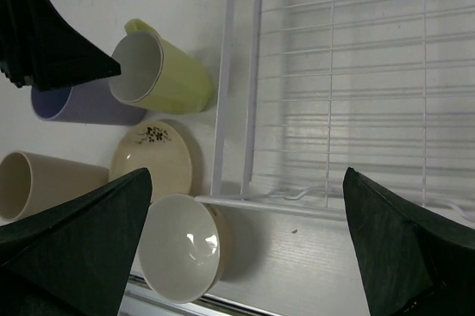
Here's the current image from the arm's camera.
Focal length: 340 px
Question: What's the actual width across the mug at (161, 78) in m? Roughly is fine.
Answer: 0.08

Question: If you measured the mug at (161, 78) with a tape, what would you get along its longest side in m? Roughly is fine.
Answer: 0.12

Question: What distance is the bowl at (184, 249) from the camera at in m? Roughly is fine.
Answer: 0.43

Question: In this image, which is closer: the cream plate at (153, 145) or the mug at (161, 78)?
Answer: mug

